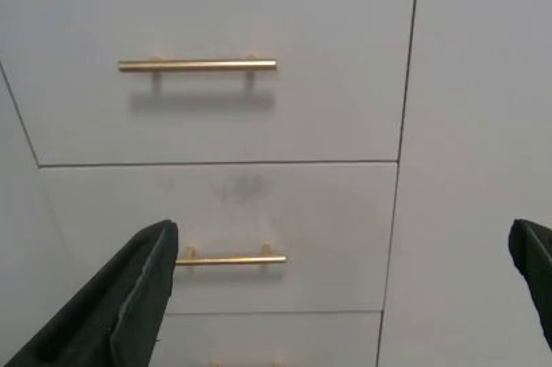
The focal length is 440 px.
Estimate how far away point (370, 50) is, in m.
0.432
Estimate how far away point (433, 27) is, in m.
0.419
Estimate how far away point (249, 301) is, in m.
0.621
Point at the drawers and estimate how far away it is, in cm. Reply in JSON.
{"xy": [222, 122], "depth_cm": 47.1}
